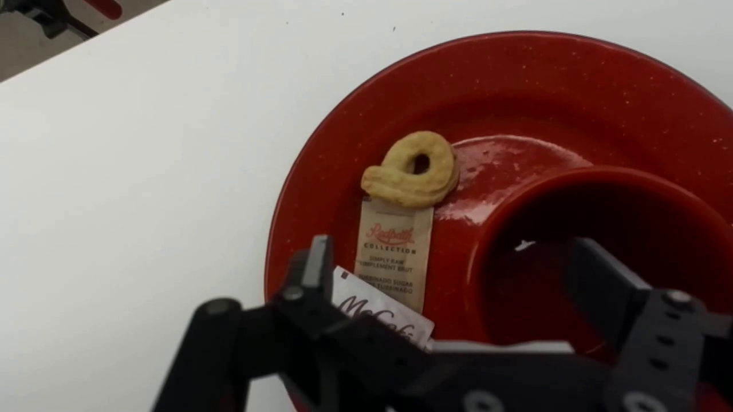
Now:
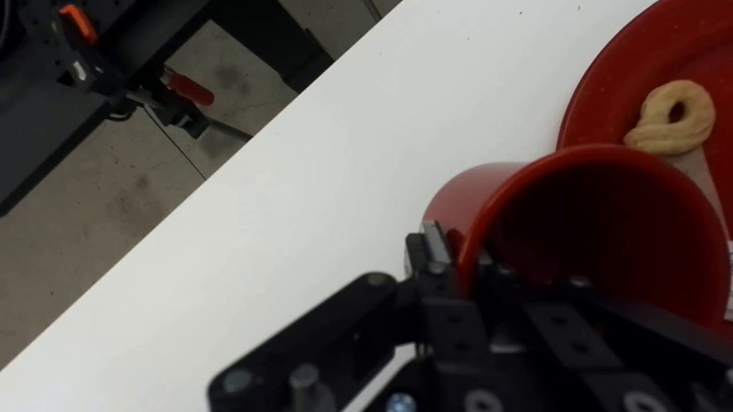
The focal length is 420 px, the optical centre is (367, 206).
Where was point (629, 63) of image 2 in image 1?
[394, 97]
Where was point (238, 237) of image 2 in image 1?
[15, 142]
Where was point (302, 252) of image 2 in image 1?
[62, 179]
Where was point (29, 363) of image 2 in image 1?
out of view
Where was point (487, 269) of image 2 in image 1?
on the gripper
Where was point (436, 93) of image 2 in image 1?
[237, 66]
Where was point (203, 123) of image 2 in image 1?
[59, 25]
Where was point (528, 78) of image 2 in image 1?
[321, 82]
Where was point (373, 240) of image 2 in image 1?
[126, 192]
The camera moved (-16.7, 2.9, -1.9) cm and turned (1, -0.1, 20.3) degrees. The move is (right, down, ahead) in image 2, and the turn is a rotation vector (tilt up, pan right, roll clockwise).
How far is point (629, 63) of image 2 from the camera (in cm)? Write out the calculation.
Match in image 1: (394, 97)
Lens distortion: small
With the camera's turn undone = (394, 97) rotated by (-1, 0.1, -20.3) degrees = (357, 102)
Shift in x = 357 − 629 = -272 px
Pixels from centre = 357 − 367 = -10 px
Depth = (focal length × move right − pixels from centre × move ahead) ÷ shift = (420 × (-16.7) − (-10) × (-1.9)) ÷ (-272) = (-7014 − 19) ÷ (-272) = -7033 ÷ (-272) = 25.9 cm
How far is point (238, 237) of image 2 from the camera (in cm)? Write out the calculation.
Match in image 1: (15, 142)
Lens distortion: small
With the camera's turn undone = (15, 142) rotated by (-1, 0.1, -20.3) degrees = (17, 275)
Shift in x = 17 − 238 = -221 px
Pixels from centre = 17 − 367 = -350 px
Depth = (focal length × move right − pixels from centre × move ahead) ÷ shift = (420 × (-16.7) − (-350) × (-1.9)) ÷ (-221) = (-7014 − 665) ÷ (-221) = -7679 ÷ (-221) = 34.7 cm
